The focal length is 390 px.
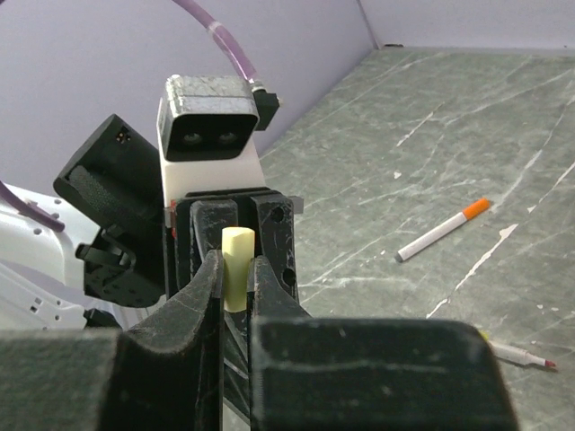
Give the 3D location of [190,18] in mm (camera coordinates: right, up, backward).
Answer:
(-172, 350, -675)

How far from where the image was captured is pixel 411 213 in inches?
20.42

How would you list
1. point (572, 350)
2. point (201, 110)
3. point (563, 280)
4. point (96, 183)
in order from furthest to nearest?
1. point (563, 280)
2. point (572, 350)
3. point (96, 183)
4. point (201, 110)

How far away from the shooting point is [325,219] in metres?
0.592

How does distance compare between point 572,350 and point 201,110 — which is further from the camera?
point 572,350

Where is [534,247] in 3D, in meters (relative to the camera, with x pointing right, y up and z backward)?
(0.249, -0.032, -0.411)

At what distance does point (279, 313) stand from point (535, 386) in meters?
0.345

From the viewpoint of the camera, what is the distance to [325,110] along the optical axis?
80.3 centimetres

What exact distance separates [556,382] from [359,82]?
632 mm

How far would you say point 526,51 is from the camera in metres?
0.632

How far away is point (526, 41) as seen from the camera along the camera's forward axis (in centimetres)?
63.1

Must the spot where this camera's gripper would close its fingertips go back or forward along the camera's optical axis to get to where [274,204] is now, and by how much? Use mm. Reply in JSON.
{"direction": "forward", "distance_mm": 53}

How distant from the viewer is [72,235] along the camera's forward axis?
0.295 meters

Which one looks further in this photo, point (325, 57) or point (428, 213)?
point (325, 57)

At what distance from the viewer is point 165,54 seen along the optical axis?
26.56 inches

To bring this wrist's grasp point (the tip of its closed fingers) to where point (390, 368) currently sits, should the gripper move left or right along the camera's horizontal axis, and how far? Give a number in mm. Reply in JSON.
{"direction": "right", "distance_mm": 25}

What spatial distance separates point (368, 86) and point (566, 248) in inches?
19.30

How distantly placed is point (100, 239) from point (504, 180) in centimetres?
44.9

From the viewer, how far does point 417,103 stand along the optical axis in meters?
0.665

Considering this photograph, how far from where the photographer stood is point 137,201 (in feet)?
0.836

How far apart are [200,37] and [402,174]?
0.436m

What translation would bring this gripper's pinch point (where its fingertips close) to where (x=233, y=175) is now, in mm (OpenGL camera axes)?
(-13, 40, -65)

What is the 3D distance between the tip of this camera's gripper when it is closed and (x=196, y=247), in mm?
53

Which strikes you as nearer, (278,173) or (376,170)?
(376,170)

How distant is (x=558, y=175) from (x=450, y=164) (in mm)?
123

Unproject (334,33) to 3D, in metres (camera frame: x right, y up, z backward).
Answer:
(0.098, 0.385, -0.830)

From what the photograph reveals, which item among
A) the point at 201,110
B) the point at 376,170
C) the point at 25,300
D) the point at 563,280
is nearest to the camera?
the point at 201,110
